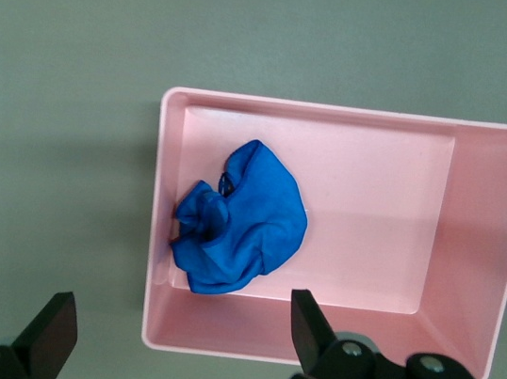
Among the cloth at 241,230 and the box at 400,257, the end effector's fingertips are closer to the cloth.
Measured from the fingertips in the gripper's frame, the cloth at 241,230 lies 5.0 cm right, 3.9 cm down and 22.6 cm forward.
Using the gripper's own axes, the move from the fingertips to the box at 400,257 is 23.9 cm right, 7.9 cm down and 24.9 cm forward.
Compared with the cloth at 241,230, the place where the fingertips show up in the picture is lower.
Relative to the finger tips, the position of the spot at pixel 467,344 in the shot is lower.
